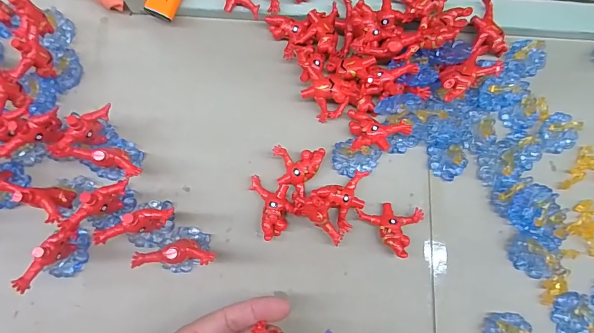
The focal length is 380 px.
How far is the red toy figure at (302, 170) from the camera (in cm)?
29.6
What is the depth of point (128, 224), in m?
0.262
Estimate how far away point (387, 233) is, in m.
0.278
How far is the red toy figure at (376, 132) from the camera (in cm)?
29.6
